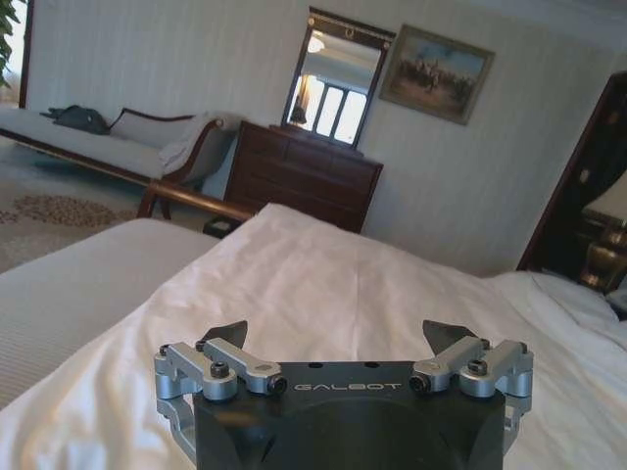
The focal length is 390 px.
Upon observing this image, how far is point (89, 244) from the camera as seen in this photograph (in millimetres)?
1207

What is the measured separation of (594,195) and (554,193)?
27.5cm

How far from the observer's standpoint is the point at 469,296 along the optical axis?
4.327 ft

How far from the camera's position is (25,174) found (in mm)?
2818

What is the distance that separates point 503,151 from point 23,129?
3790mm

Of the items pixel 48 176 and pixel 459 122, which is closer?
pixel 48 176

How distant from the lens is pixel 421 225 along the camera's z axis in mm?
3506

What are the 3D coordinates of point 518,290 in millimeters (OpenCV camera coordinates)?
(788, 193, 1491)

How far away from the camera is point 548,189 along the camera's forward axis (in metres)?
3.352

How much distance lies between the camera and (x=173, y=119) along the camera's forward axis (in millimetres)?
3321

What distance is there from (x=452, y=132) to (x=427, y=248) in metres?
1.034

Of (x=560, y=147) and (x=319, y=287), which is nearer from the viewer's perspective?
(x=319, y=287)

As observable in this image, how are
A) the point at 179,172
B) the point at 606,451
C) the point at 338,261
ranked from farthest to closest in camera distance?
the point at 179,172 > the point at 338,261 > the point at 606,451

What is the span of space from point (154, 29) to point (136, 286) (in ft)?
9.841

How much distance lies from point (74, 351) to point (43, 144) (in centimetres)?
273.1

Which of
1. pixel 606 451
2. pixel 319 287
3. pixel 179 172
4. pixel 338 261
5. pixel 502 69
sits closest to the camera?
pixel 606 451

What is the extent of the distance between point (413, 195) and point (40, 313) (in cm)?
304.9

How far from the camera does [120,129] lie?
335.7 centimetres

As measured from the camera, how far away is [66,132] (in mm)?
2865

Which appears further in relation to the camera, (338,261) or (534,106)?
(534,106)

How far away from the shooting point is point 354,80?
126.87 inches

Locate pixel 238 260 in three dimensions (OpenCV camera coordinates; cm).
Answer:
(-20.0, 5.3, 101.4)

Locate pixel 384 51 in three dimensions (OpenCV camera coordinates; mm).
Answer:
(567, -1545, 3145)
